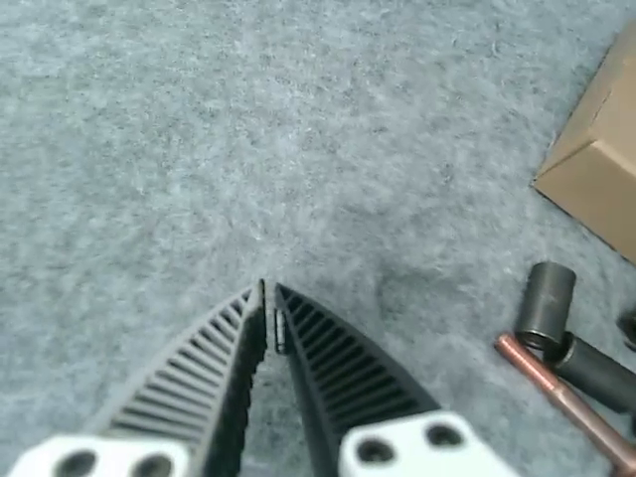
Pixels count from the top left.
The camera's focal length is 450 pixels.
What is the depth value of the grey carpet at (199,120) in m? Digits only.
0.177
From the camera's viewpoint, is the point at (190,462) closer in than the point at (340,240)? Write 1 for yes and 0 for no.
1
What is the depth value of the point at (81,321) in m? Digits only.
0.147
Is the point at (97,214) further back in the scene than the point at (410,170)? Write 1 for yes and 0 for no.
0
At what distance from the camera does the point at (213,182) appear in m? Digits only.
0.169
